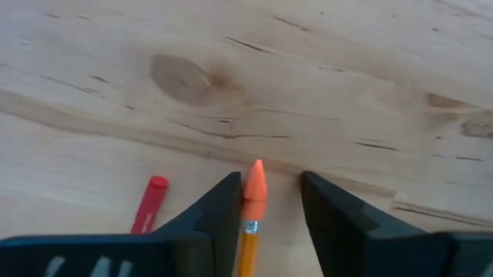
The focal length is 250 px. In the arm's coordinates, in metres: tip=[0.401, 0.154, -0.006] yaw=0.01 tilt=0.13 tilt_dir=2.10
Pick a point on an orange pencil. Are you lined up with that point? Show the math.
Orange pencil: at (252, 215)
Where the gripper would land: (275, 181)
Error right in the picture ≈ -0.010 m
Error up in the picture ≈ -0.012 m
Picture right, in the arm's axes = (cos(yaw), sin(yaw)) = (cos(0.01), sin(0.01)) = (1.000, 0.010)
Picture up, in the arm's axes = (-sin(yaw), cos(yaw)) = (-0.010, 1.000)
Move = error right × picture right + error up × picture up = -0.010 × (1.000, 0.010) + (-0.012) × (-0.010, 1.000) = (-0.010, -0.012) m
Goal = tip + move = (0.401, 0.154) + (-0.010, -0.012) = (0.391, 0.142) m
Distance to move = √((-0.010)² + (-0.012)²) = 0.016 m
Lined up (within 0.02 m)? 0.016 < 0.02, so yes
